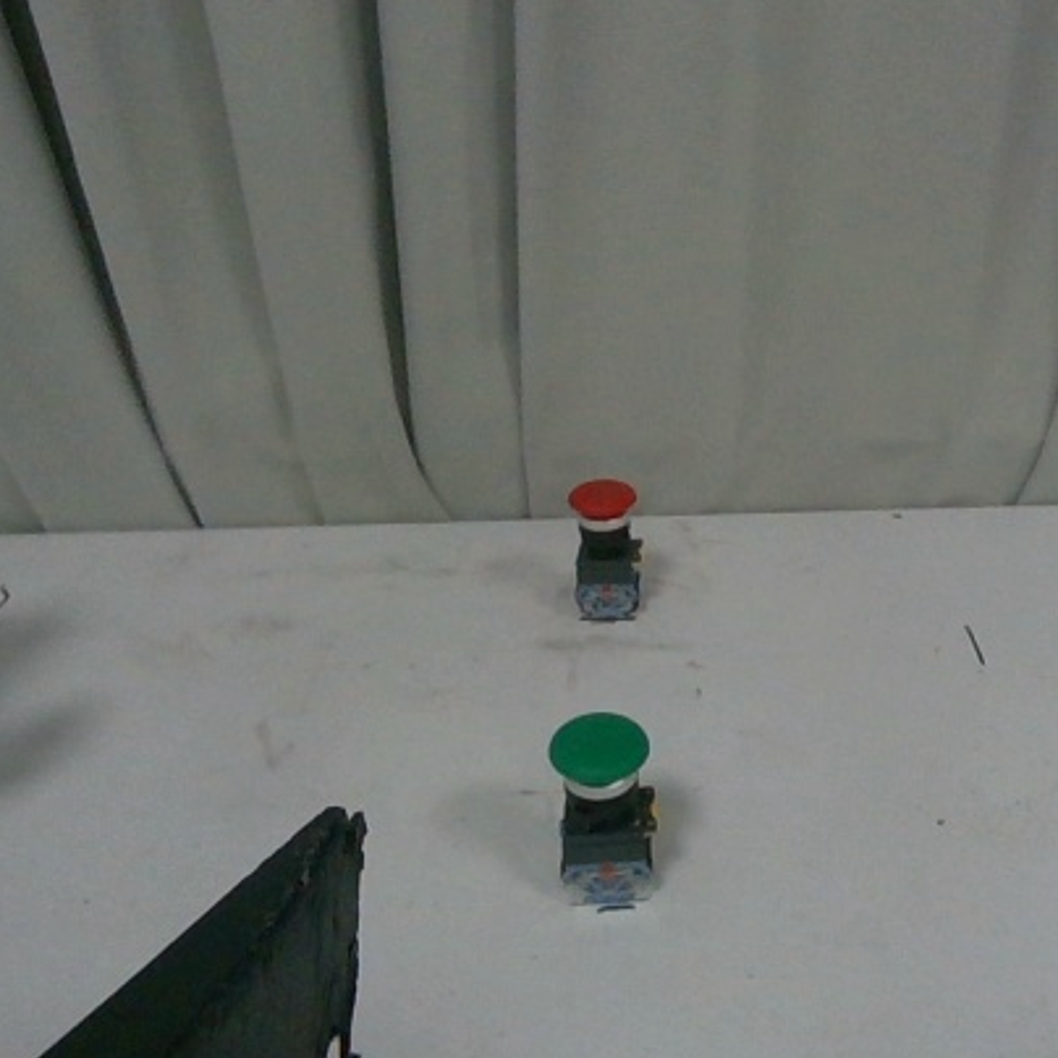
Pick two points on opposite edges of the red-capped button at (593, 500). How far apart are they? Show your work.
True size ≈ 3.6 cm
Edges: (569, 500), (635, 500)
Size in the image = 635 - 569 = 66 px
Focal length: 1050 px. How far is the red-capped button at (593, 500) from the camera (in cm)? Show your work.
Depth = focal length · true size / size in the image = 1050 · 3.6 / 66 = 57.3 cm
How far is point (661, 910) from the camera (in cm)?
42.4
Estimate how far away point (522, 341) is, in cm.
62.1
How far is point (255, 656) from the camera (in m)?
0.584
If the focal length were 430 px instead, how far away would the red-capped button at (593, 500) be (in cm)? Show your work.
Depth = focal length · true size / size in the image = 430 · 3.6 / 66 = 23.5 cm
